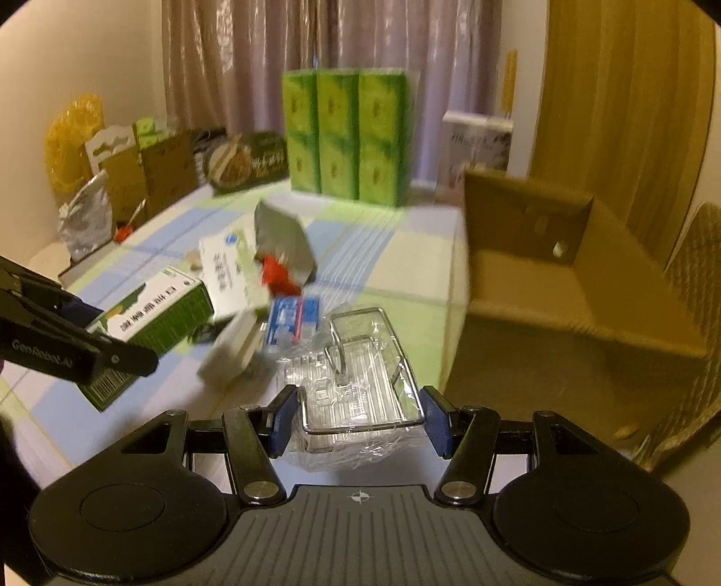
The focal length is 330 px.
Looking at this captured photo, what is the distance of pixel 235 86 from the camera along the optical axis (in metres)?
1.392

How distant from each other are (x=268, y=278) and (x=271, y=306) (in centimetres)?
3.6

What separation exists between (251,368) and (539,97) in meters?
0.773

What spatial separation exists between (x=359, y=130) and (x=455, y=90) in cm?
99.9

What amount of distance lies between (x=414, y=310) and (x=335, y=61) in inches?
56.05

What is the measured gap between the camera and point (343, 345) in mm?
161

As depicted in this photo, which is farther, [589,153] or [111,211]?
[111,211]

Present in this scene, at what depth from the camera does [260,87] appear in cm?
136.5

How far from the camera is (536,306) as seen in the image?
399 millimetres

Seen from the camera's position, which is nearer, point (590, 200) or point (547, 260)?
point (590, 200)

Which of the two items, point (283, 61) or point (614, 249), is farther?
point (283, 61)

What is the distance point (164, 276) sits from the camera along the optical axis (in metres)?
0.225

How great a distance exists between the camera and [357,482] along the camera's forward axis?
227 millimetres

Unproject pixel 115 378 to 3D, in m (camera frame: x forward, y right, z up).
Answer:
(0.172, -0.155, -0.042)

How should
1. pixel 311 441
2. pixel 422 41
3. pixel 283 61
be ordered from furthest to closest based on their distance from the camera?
1. pixel 283 61
2. pixel 422 41
3. pixel 311 441

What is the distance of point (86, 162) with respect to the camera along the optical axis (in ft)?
3.379

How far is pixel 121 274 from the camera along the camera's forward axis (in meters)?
0.450

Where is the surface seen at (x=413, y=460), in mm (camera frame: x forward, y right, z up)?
(247, 43, -116)

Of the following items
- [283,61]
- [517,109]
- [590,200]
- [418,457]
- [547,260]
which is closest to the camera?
[418,457]

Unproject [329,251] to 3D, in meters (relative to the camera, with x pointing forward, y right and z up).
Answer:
(0.492, -0.043, 0.089)

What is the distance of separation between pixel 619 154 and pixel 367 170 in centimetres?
60.2

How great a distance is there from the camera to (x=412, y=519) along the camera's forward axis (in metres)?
0.050

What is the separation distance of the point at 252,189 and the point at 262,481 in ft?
2.452
